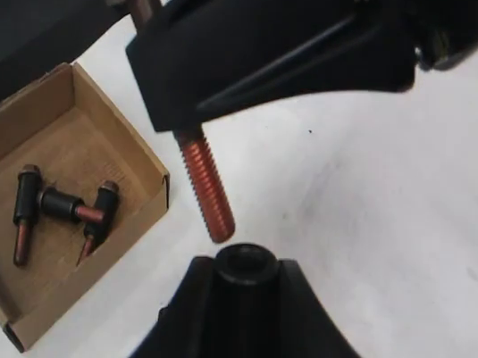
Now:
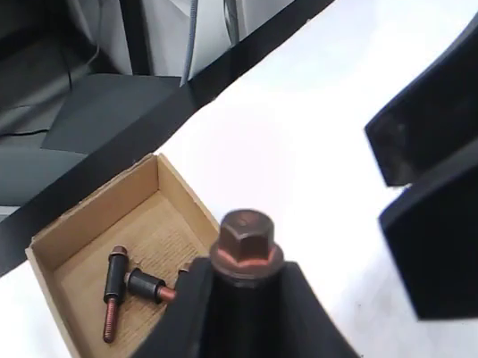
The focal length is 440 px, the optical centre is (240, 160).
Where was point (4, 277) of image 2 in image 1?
out of view
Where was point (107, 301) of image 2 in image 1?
[18, 223]
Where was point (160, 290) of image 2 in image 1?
[77, 209]
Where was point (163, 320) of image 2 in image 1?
on the gripper
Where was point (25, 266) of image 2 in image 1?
out of view
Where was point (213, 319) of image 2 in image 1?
on the gripper
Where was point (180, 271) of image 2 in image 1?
[100, 189]
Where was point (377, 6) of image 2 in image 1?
out of view
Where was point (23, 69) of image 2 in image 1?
out of view
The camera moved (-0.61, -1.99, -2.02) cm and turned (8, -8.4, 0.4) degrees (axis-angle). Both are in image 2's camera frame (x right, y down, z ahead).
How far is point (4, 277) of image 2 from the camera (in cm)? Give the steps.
Same point in image 1: out of view, so can't triangulate
Depth by eye ≈ 38.7 cm
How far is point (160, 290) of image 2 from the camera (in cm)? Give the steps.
Same point in image 1: (77, 209)
Lens distortion: small
Without the rotation = (77, 209) rotated by (-8, 8.4, -0.4) degrees = (145, 270)
Shift in y = 270 - 290 = -20 px
Pixels from centre = 270 - 160 = 110 px
Depth = (focal length × move down - pixels from centre × move ahead) / shift = (440 × (-1.99) - 110 × (-2.02)) / (-20) = (-875.6 - (-222.2)) / (-20) = -653.4 / (-20) = 32.7 cm
